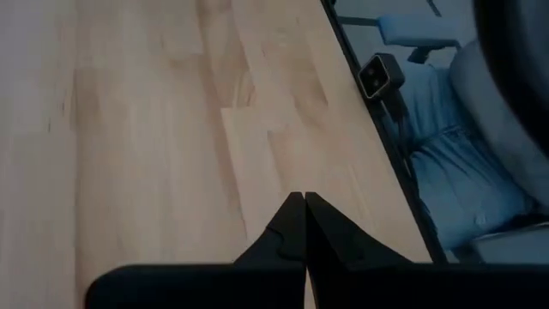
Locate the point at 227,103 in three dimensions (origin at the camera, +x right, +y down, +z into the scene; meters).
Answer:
(-0.056, -0.061, 0.316)

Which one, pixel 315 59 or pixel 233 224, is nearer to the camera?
pixel 233 224

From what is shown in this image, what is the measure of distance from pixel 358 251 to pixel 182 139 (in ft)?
0.828

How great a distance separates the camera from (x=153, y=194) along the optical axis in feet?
0.831

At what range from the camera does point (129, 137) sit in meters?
0.269

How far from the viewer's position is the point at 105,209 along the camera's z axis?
23.7 cm

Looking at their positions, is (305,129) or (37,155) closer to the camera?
(37,155)

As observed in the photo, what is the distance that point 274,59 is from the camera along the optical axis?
1.195 feet

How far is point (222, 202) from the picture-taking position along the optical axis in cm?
26.8

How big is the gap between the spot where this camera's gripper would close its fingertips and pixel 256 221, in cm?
16.9

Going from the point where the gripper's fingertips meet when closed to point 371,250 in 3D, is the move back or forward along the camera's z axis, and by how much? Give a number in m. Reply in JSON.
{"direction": "back", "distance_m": 0.047}

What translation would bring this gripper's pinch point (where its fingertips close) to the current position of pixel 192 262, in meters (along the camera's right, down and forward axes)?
(-0.083, 0.072, 0.130)

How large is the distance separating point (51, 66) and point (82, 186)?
5.30 inches

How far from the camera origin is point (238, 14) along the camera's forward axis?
0.380m

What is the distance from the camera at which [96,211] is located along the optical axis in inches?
9.23

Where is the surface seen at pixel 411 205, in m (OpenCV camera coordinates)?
(0.160, 0.058, 0.330)

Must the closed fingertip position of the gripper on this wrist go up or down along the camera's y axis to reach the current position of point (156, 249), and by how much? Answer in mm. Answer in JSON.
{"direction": "down", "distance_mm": 60}

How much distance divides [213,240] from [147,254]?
5.5 centimetres

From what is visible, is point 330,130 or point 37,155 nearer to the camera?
point 37,155

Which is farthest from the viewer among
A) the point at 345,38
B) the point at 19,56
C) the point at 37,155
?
the point at 345,38

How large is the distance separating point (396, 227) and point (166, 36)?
1.144ft

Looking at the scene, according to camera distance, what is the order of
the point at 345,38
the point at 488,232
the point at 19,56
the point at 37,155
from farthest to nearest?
the point at 345,38 > the point at 488,232 > the point at 19,56 > the point at 37,155

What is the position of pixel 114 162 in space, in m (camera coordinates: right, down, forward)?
(-0.150, 0.005, 0.255)

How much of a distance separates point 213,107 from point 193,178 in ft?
0.279

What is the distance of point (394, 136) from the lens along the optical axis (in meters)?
0.360

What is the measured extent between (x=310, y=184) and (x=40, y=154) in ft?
0.830

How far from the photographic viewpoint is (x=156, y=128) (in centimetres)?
28.0
